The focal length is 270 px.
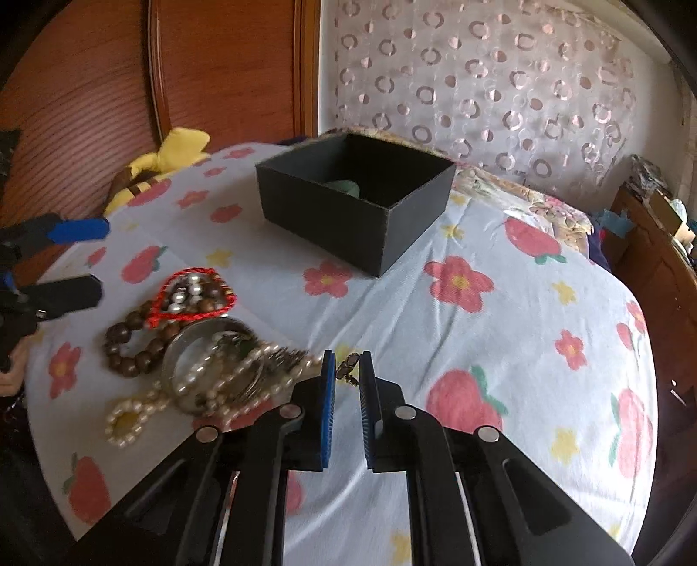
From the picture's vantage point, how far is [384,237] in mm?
160

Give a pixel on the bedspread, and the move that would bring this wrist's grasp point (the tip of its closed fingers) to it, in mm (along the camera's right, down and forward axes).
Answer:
(436,331), offset (54, -13, 32)

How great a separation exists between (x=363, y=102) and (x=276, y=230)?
6.902 feet

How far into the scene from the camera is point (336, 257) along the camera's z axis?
0.203m

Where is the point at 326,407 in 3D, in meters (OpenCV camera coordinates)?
(-0.007, 0.038, 0.083)

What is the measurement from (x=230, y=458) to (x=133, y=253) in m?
0.249

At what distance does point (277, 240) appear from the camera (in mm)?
216

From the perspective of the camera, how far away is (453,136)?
161.0 centimetres

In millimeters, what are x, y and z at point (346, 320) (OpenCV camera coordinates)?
(-1, 16, 165)

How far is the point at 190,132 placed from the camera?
504mm

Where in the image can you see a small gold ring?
[349,366]

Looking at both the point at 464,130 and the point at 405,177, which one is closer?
the point at 405,177

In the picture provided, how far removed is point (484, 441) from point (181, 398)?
0.454 feet

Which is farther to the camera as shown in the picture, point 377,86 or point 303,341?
point 377,86

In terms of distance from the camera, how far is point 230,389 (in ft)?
0.393

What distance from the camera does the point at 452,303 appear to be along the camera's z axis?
177 millimetres

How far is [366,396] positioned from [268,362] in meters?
0.063

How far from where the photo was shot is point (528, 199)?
3.048ft
